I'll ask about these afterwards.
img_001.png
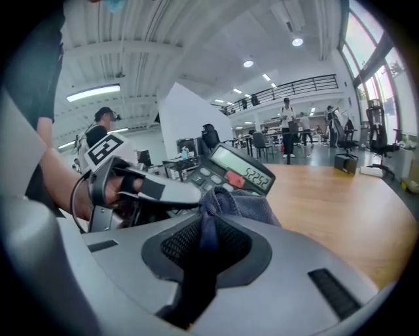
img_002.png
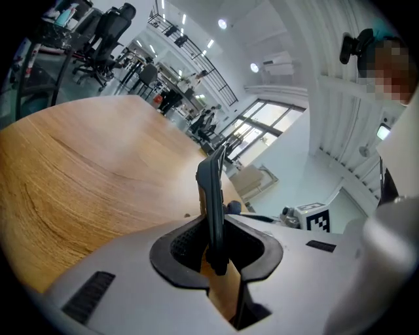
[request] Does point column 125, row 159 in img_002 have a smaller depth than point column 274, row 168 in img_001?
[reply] Yes.
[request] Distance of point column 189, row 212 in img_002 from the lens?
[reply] Approximately 228 mm.
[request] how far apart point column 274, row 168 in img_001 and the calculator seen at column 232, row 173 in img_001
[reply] Approximately 695 mm.
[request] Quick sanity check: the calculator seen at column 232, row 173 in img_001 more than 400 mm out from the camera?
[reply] No.
